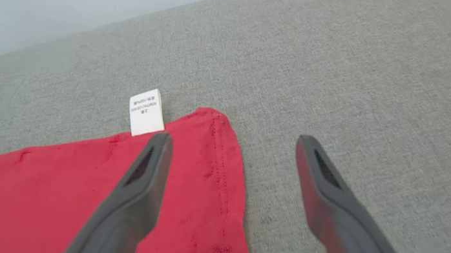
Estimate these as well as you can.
| distance from camera to the garment | 0.22 m |
| the label distance to camera | 0.24 m |
